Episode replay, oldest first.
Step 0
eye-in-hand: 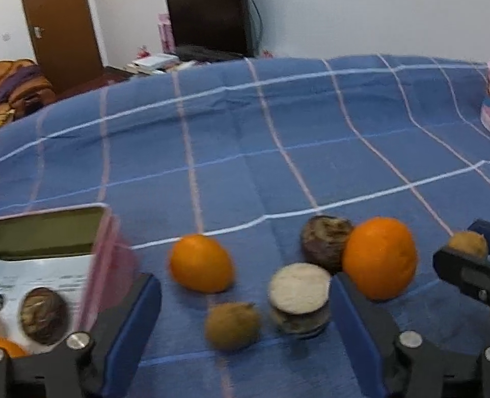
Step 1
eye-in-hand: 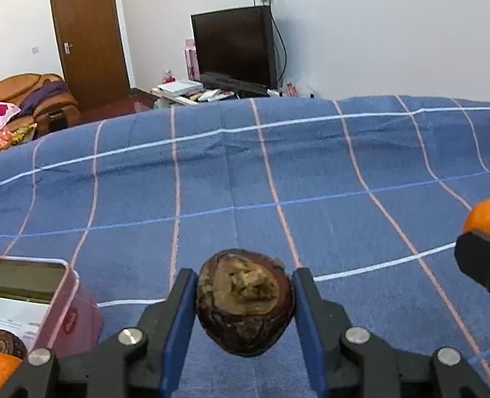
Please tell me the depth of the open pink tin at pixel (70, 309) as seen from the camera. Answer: 5.7 inches
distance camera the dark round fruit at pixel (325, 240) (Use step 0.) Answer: 7.1 inches
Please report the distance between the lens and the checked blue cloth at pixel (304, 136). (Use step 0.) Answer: 12.4 inches
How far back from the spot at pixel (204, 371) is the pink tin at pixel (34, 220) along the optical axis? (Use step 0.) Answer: 1.7 inches
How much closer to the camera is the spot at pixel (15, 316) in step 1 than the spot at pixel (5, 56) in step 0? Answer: 97.8 inches
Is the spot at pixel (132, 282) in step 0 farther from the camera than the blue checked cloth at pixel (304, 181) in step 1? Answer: no
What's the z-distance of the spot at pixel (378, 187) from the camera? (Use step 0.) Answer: 9.6 inches
